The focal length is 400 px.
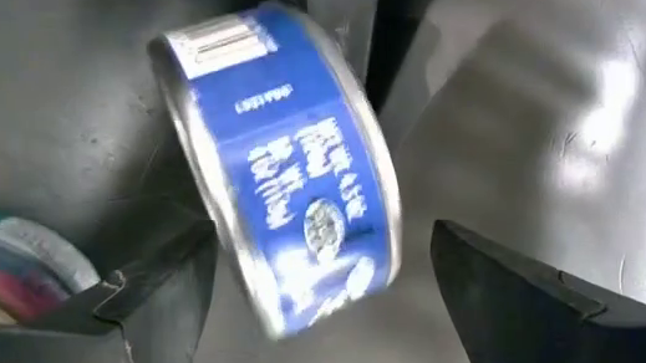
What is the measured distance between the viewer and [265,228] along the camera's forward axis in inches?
2.88

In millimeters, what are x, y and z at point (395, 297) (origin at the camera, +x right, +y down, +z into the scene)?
(32, 52, 183)

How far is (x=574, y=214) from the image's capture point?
224mm

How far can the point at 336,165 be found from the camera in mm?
76

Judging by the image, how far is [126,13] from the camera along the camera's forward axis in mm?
137

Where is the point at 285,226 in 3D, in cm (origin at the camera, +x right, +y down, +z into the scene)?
(-0.7, 0.8, 7.4)

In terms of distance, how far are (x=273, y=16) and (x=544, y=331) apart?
0.249 ft

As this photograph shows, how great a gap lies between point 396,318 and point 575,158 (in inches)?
5.16

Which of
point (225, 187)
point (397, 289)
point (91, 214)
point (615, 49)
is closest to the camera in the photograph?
point (225, 187)

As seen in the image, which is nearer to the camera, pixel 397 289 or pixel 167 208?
pixel 167 208

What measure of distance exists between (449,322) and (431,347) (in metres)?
0.015

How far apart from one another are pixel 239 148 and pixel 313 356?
126 mm

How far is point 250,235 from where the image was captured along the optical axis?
7.2 centimetres

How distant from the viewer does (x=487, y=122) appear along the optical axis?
20.0cm

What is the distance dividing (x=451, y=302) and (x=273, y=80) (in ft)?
0.220

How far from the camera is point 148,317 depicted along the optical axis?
0.065 m

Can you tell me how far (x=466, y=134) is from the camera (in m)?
0.195

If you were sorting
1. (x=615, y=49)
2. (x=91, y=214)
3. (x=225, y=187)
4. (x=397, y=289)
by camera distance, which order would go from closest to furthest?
(x=225, y=187) → (x=91, y=214) → (x=397, y=289) → (x=615, y=49)

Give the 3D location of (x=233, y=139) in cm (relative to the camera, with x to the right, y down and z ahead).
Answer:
(-1.6, -0.7, 7.1)

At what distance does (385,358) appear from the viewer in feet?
0.598

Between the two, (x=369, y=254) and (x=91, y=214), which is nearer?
(x=369, y=254)

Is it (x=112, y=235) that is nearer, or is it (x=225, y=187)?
(x=225, y=187)

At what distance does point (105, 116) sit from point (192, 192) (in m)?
0.040
